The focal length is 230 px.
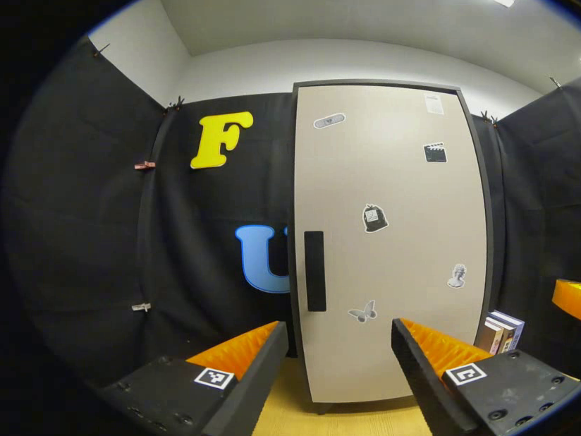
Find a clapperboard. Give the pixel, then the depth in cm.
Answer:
[434, 152], 35.0 cm

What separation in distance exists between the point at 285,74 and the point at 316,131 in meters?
0.952

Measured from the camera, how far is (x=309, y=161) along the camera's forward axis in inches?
16.22

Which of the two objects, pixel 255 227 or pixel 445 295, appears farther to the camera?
pixel 255 227

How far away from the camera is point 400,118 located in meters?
0.378

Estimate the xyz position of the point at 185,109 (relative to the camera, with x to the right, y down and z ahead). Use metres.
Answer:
(-0.622, -0.672, 1.034)

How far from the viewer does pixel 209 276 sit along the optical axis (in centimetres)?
88.8

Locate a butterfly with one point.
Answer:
(360, 315)

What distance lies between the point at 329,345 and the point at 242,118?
3.529 ft

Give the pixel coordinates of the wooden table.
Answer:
(371, 435)

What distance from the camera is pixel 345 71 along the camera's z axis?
1000 millimetres

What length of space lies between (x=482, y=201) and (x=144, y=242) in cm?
119.8

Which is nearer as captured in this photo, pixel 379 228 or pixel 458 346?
pixel 458 346

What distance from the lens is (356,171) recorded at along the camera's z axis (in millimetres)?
389

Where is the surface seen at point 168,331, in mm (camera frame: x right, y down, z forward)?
(-625, 610, 850)

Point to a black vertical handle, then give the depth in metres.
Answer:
(314, 271), 0.386 metres

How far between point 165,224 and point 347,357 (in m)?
0.924

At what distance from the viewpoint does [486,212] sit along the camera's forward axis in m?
0.297

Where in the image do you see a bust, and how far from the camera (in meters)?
(457, 276), 0.313 meters

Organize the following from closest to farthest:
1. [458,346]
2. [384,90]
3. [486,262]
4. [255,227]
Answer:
1. [458,346]
2. [486,262]
3. [384,90]
4. [255,227]

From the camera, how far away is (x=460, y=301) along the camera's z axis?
0.303 metres

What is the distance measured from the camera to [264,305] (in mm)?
849

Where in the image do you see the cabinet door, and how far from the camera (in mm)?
(389, 242), 360 mm
